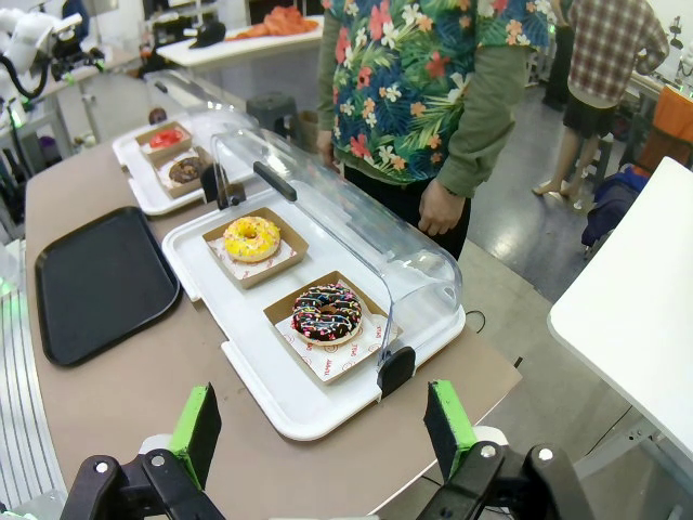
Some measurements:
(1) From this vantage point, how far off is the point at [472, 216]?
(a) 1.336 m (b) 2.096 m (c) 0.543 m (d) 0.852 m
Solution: (b)
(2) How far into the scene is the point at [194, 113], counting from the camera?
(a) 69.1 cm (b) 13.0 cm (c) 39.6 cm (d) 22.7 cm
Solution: (a)
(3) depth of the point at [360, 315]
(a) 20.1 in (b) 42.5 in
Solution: (a)
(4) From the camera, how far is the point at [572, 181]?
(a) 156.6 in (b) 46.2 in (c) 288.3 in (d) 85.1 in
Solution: (d)
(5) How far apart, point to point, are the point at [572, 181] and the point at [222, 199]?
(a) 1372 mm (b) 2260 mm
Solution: (b)
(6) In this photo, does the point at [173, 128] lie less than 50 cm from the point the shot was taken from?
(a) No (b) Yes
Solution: (a)
